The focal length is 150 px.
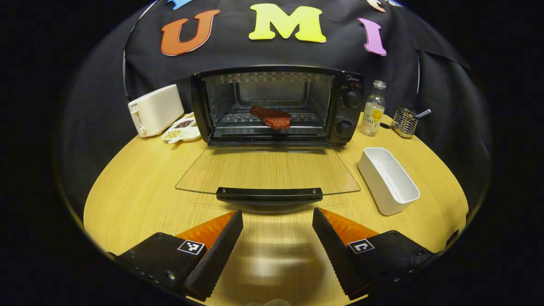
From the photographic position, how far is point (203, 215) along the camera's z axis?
0.182m

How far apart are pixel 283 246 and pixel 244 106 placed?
0.424 meters

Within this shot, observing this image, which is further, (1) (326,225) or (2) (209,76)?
(2) (209,76)

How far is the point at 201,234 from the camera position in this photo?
0.090m

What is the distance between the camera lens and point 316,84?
12.63 inches

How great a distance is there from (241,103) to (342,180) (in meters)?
0.382

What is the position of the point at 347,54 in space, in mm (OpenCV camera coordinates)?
(327, -494, 443)

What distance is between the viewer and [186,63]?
0.428 meters

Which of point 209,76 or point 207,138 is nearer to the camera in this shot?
point 209,76

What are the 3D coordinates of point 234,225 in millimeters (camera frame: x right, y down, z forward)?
(-35, 76, 118)

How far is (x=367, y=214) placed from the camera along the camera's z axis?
17.2 centimetres

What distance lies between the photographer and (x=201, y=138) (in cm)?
36.3

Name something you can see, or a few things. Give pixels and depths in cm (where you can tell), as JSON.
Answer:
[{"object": "small divided dish", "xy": [182, 129], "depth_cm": 37.6}, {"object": "white toaster", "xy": [155, 109]}, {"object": "black electric oven", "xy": [276, 105], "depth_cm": 43.1}, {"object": "wire holder", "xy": [405, 121]}, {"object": "white rectangular tray", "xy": [387, 180]}, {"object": "glass oven door", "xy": [267, 169]}]

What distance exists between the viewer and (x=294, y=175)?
251 millimetres

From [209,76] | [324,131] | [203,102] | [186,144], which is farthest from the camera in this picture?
[186,144]

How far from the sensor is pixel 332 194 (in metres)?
0.213

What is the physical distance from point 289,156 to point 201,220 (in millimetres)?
210

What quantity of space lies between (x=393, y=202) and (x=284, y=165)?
0.203 meters
